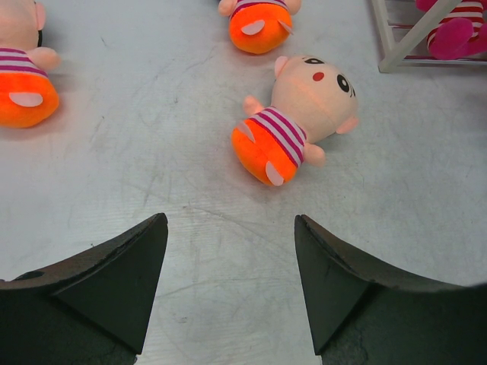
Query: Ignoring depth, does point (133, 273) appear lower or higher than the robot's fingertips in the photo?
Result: Point (133, 273) is lower in the photo.
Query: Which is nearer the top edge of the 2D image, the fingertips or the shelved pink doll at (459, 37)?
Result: The shelved pink doll at (459, 37) is nearer the top of the 2D image than the fingertips.
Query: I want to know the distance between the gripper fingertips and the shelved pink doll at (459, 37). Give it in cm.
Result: The shelved pink doll at (459, 37) is 43.8 cm away.
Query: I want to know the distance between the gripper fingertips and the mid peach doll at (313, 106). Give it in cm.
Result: The mid peach doll at (313, 106) is 22.7 cm away.
